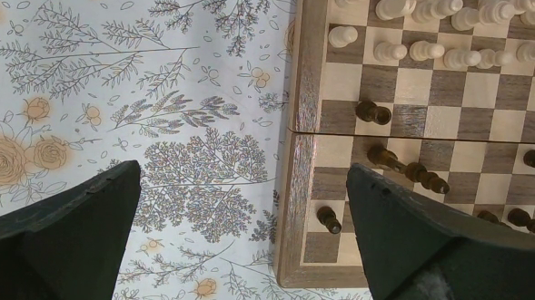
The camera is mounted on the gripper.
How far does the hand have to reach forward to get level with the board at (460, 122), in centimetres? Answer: 11.5 cm
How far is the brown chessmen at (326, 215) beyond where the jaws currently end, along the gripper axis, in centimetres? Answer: 5.2 cm
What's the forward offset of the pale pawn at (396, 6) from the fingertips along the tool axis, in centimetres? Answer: 14.4 cm
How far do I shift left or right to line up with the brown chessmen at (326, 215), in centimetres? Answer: Right 6.9 cm
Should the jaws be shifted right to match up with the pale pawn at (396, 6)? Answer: Yes
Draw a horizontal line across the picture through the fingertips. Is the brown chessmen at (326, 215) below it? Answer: Yes
